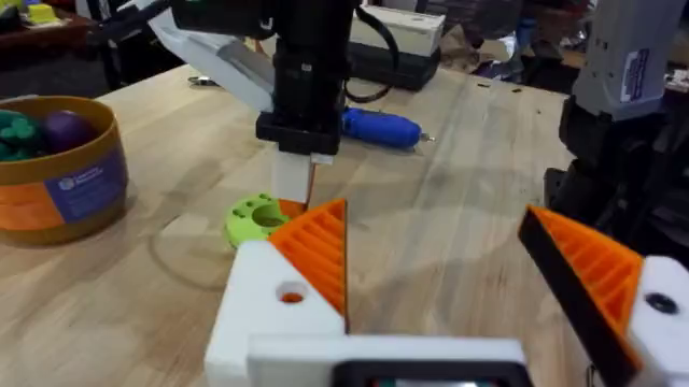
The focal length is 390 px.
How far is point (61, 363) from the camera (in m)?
0.28
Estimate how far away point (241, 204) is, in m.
0.42
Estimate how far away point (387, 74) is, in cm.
79.5
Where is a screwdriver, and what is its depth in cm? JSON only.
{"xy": [379, 128], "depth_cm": 57.2}
